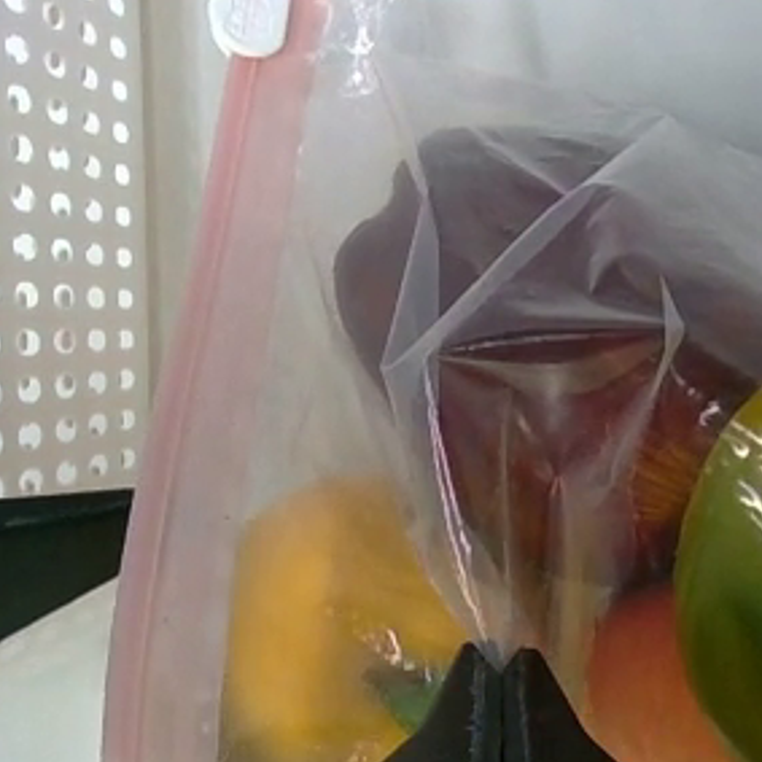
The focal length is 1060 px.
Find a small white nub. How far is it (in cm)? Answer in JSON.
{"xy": [249, 1], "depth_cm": 19.6}
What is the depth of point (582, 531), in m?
0.161
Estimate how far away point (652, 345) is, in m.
0.162
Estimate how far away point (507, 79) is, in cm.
24.6
